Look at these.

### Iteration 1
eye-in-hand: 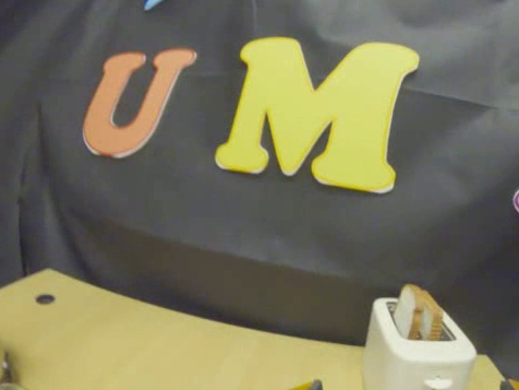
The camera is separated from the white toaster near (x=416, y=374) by 35 cm.
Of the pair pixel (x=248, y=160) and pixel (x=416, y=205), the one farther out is pixel (x=248, y=160).

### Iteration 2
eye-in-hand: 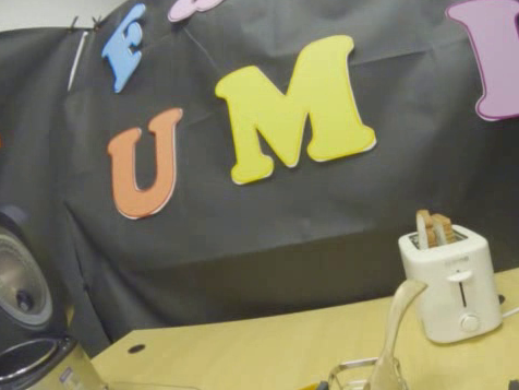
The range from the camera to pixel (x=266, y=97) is 81 cm.
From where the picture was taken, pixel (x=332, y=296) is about 75 cm away.
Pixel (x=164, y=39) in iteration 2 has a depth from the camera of 96 cm.
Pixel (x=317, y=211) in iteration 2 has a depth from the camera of 75 cm.
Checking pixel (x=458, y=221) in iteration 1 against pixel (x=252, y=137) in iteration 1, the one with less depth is pixel (x=458, y=221) in iteration 1.
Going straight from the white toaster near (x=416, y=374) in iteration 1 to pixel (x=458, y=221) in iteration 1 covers 31 cm.
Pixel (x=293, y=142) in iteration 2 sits 77 cm from the camera.
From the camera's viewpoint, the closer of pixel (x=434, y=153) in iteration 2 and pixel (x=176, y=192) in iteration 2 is pixel (x=434, y=153) in iteration 2.
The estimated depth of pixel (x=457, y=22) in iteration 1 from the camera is 55 cm.
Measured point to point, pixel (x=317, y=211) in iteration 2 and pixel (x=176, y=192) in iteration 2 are 38 cm apart.
